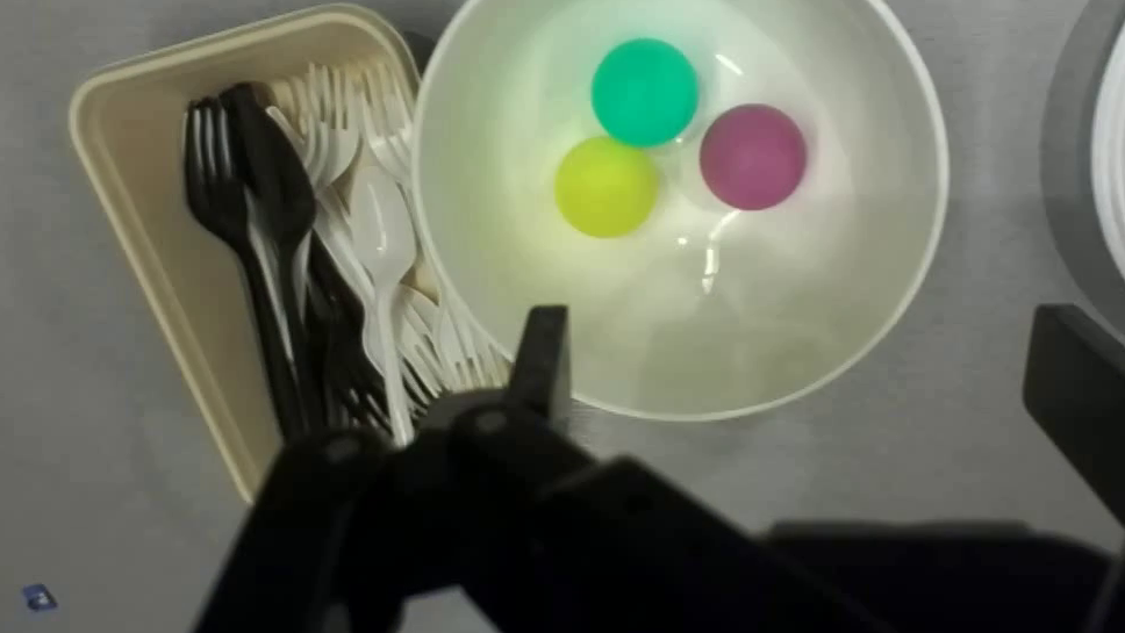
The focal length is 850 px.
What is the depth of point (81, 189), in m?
0.416
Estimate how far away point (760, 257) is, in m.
0.348
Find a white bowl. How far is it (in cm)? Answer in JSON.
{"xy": [733, 304], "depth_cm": 34.4}
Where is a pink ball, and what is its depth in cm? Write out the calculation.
Position in the image: (753, 153)
Endpoints: (700, 157), (805, 157)
Apparent size = 805 - 700 = 105 px
Actual size ~ 4.0 cm
Depth = focal length * actual size / apparent size = 850 * 4.0 / 105 = 32.4 cm
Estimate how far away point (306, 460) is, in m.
0.106
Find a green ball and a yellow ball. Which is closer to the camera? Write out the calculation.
Green ball: pixel (645, 90), depth ~ 29.6 cm
Yellow ball: pixel (604, 177), depth ~ 33.5 cm
Compare the depths: 29.6 < 33.5
Closer to the camera: green ball
